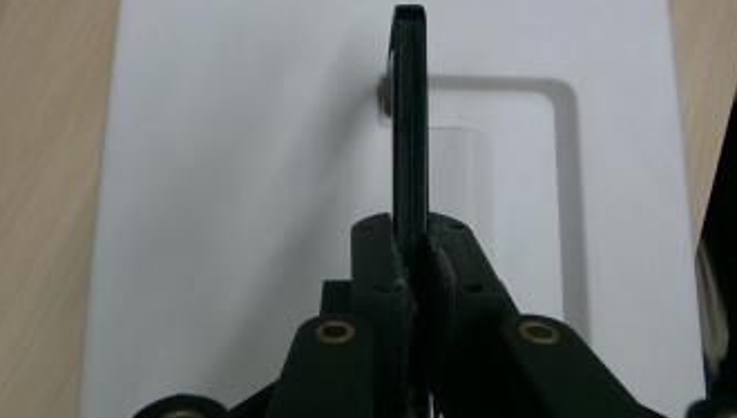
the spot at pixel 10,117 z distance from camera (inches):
12.4
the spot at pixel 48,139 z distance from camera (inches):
12.3
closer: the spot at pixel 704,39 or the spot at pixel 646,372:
spot at pixel 646,372
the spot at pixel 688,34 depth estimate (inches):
13.4
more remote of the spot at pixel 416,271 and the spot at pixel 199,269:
spot at pixel 199,269
